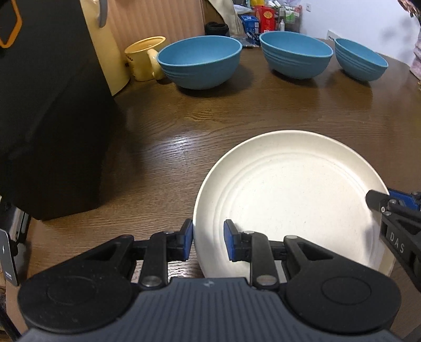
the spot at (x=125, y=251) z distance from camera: 7.9 cm.
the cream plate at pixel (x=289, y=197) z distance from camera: 18.3 cm.
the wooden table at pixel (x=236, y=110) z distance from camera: 29.3 cm.
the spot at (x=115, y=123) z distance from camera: 31.6 cm.
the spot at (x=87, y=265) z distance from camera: 6.0 cm.
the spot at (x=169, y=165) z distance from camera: 24.9 cm.
